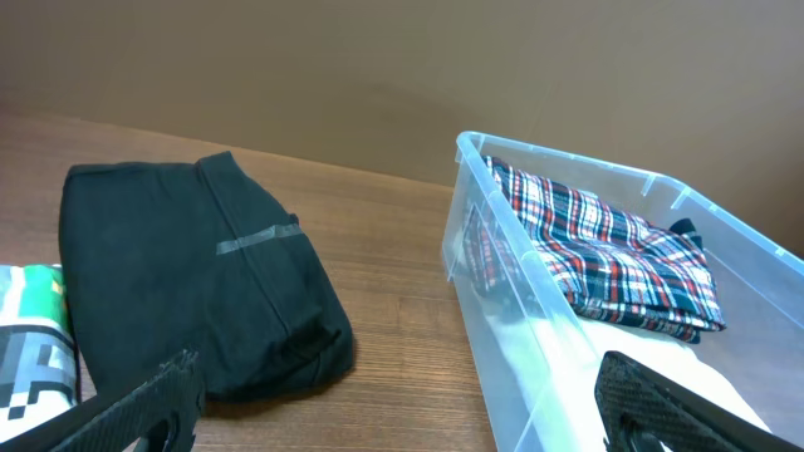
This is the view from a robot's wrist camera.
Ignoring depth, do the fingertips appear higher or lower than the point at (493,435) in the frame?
higher
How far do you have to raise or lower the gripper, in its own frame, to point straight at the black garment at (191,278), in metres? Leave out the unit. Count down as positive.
0.087
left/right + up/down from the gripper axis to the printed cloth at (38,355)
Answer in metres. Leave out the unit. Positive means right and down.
(-0.204, 0.093)
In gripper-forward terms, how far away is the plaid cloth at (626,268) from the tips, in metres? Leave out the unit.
0.224
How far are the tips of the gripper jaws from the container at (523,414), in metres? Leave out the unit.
0.177
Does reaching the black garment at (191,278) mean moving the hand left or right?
left
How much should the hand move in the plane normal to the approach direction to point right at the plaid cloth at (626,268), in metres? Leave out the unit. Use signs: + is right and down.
(0.190, 0.111)
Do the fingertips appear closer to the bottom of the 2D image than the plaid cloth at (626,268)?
yes
